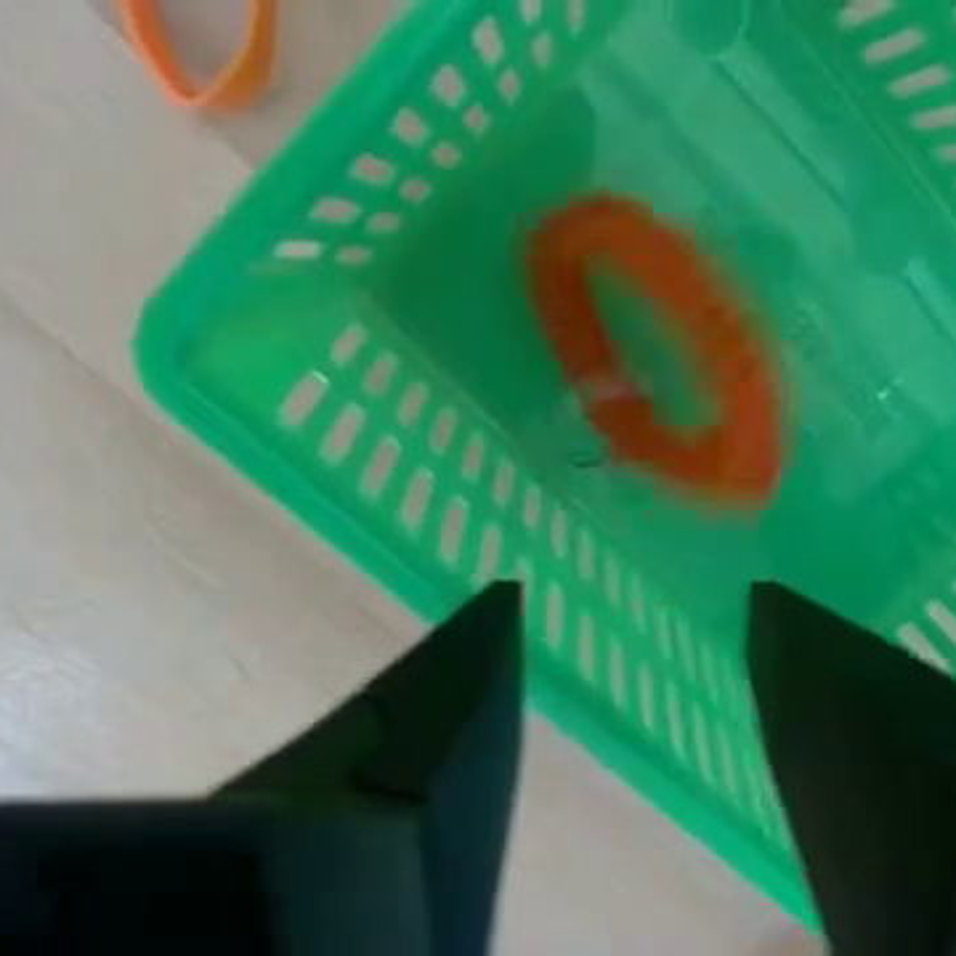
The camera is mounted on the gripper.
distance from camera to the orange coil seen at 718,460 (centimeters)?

16.7 centimeters

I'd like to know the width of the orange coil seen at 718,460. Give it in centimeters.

3.3 centimeters

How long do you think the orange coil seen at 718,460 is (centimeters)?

6.5 centimeters

